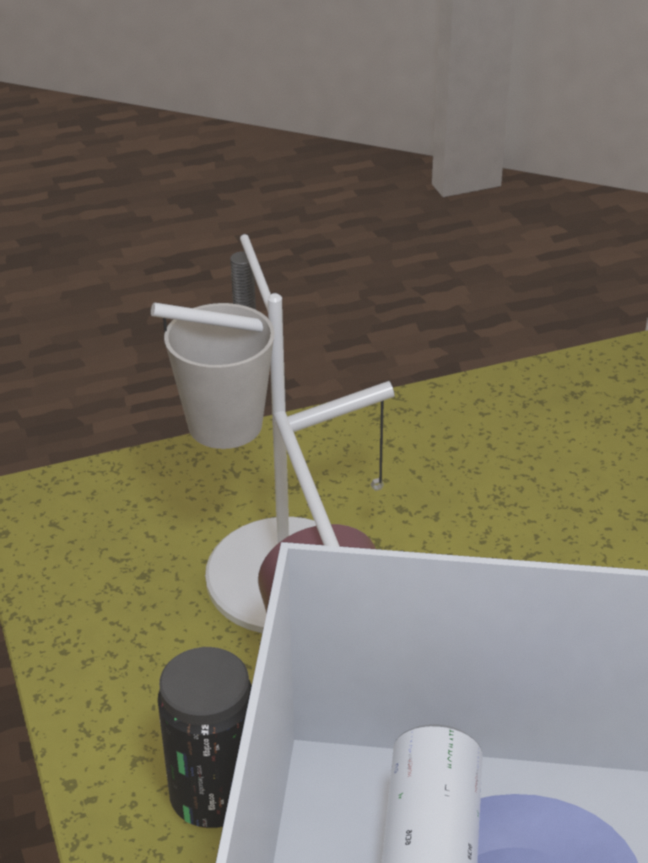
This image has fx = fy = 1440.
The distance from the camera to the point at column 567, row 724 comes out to 1121 mm.
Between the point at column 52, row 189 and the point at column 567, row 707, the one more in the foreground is the point at column 567, row 707.
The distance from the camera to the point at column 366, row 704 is 1134 mm.
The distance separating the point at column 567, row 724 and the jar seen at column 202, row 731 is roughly 291 mm.
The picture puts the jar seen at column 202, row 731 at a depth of 1033 mm.
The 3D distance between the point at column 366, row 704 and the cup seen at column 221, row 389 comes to 275 mm.
